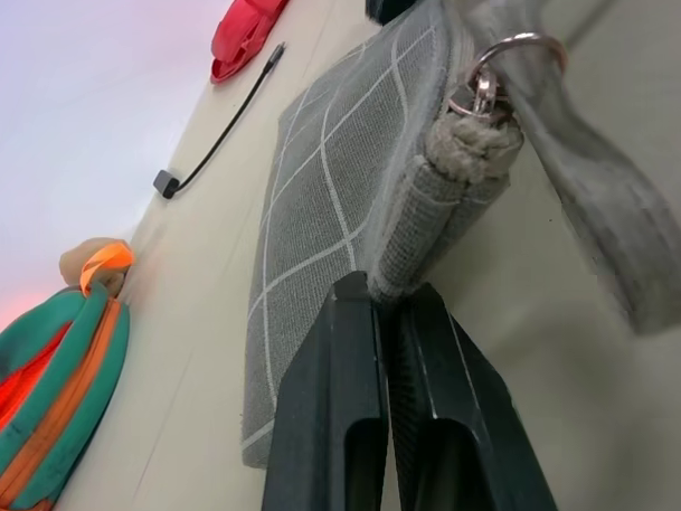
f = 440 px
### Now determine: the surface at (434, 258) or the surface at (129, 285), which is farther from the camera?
the surface at (129, 285)

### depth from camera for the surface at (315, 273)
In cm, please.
roughly 12.5 cm

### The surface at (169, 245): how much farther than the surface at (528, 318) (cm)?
roughly 34.6 cm

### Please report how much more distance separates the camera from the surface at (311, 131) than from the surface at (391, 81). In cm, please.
roughly 3.4 cm

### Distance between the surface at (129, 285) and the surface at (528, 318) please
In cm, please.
roughly 48.8 cm

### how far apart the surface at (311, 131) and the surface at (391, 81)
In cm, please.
roughly 4.3 cm

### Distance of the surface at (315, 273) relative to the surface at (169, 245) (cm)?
roughly 35.1 cm

